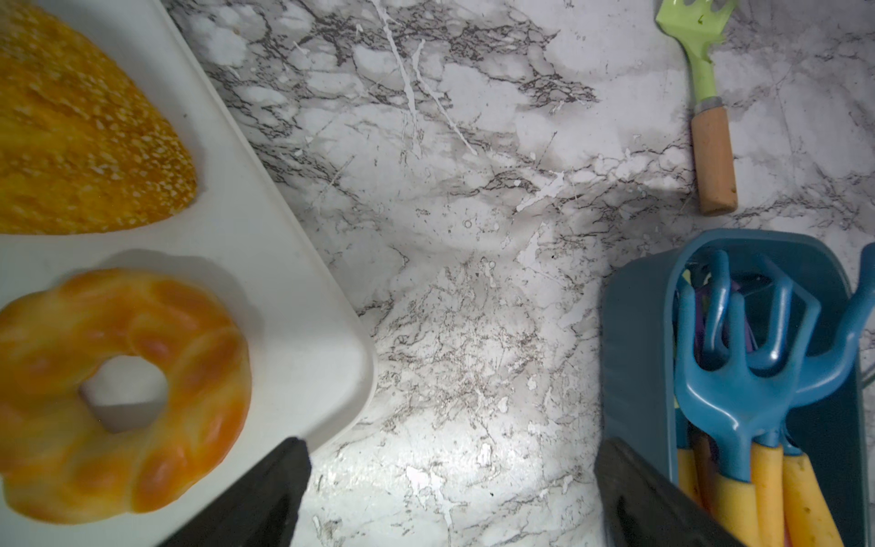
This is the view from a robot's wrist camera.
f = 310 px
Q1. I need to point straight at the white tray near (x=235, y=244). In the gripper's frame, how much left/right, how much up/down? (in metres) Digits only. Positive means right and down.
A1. (-0.115, -0.029)

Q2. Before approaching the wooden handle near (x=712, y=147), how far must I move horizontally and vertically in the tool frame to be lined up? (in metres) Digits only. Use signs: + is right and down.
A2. (0.206, -0.067)

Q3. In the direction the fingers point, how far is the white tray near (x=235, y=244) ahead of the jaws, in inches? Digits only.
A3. 3.7

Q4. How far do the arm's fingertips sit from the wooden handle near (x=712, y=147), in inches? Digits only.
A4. 11.4

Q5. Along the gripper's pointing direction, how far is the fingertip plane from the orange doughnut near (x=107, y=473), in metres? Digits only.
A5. 0.018

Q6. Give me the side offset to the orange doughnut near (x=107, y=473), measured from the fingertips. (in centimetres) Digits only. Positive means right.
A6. -14.3

